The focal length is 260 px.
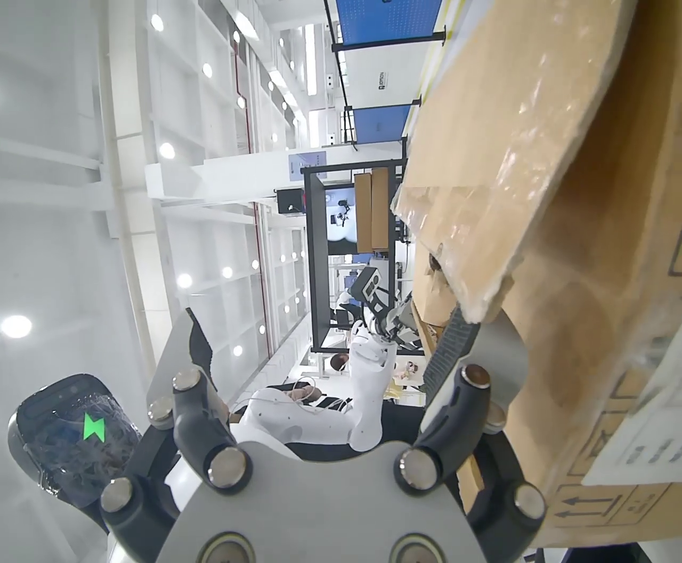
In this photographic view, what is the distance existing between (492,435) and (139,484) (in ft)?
0.329

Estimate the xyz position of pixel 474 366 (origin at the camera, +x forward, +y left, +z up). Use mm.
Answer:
(75, -42, -24)

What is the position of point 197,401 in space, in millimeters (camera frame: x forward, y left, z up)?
(74, 38, -33)

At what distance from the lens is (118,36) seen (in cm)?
276.3

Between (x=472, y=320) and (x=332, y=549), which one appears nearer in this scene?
(x=332, y=549)

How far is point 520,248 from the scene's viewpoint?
75 mm

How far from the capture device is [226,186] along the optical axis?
3818 mm

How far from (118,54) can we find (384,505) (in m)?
4.829

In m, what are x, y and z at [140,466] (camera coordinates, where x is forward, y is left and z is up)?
(0.069, 0.052, -0.049)

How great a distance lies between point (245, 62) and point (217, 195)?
3.234 m

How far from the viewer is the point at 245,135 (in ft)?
16.772

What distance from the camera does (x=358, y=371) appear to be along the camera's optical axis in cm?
62.9

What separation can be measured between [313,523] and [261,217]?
18.758 ft

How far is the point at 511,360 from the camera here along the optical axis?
76mm

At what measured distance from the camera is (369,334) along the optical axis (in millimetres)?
575

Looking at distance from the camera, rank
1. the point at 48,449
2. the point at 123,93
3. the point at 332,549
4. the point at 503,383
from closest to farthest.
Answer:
the point at 332,549 → the point at 503,383 → the point at 48,449 → the point at 123,93

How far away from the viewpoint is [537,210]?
0.071 metres

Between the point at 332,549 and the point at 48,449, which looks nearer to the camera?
the point at 332,549

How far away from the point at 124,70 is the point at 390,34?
3209 mm

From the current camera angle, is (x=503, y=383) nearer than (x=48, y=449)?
Yes

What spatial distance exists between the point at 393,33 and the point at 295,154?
1883 mm

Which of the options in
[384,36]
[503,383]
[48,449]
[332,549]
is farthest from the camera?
[384,36]

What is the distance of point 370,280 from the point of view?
48.7 centimetres
